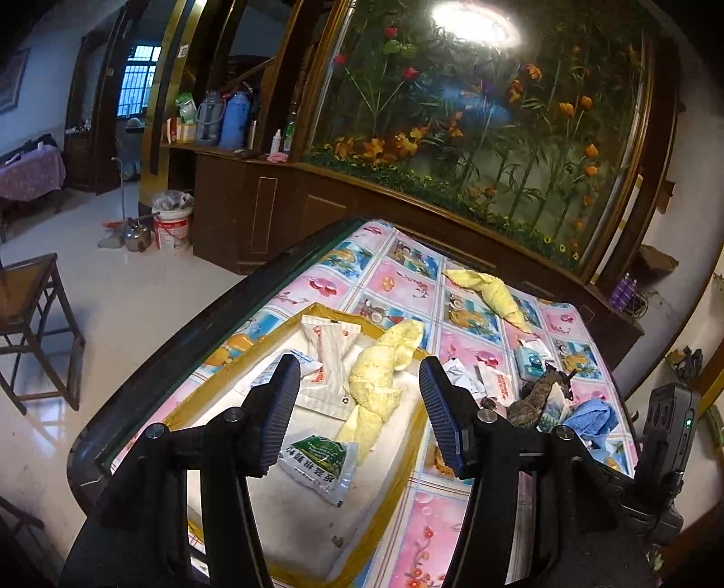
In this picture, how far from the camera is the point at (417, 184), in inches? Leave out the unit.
52.9
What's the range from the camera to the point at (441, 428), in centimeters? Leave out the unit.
8.5
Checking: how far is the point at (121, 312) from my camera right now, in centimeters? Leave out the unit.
108.4
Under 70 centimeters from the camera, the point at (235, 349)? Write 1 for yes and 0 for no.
1
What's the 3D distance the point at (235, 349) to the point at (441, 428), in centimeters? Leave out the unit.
27.9
